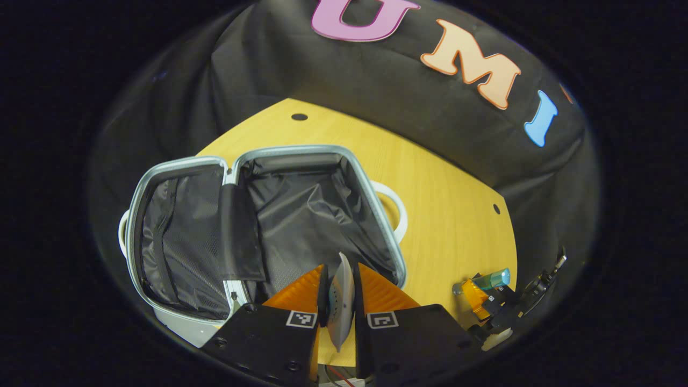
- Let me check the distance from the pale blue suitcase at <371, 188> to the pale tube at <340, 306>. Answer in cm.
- Best guess: 22.4 cm.
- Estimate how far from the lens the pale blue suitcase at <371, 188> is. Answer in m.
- About 0.280 m from the camera.
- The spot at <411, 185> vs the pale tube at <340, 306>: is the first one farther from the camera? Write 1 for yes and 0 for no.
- 1
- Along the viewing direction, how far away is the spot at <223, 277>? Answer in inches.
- I'd estimate 5.8 in.
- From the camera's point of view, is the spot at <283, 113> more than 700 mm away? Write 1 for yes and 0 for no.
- 0
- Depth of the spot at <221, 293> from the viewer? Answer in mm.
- Roughly 159 mm from the viewpoint.
